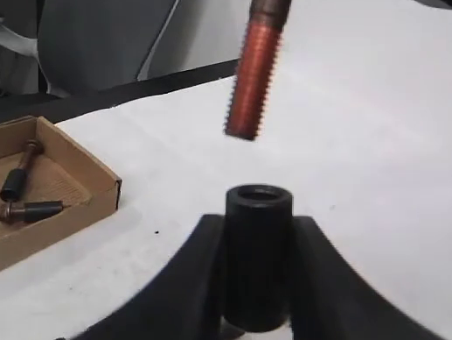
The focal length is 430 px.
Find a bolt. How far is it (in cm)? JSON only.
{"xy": [257, 69], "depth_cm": 10.3}
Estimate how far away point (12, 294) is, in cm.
35.3
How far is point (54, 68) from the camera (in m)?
1.204
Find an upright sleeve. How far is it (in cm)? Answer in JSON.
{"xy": [259, 264], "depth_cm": 10.4}
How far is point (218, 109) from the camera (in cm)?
69.9
